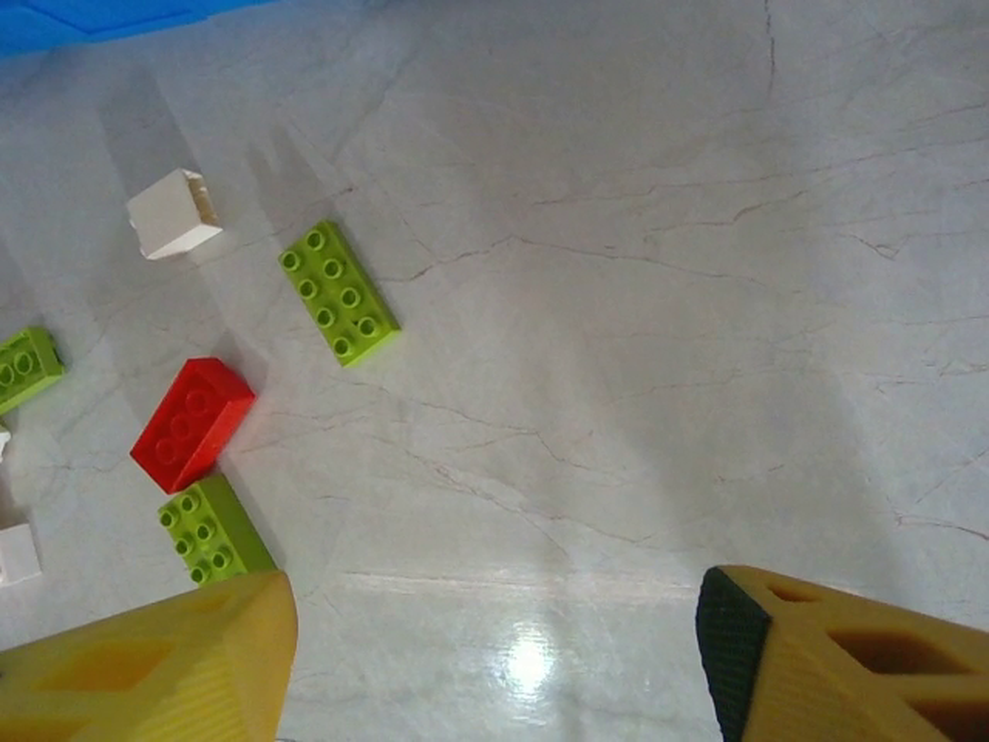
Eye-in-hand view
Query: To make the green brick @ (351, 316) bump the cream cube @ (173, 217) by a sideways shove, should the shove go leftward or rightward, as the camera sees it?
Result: leftward
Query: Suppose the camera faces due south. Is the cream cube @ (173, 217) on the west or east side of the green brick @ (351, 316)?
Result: east
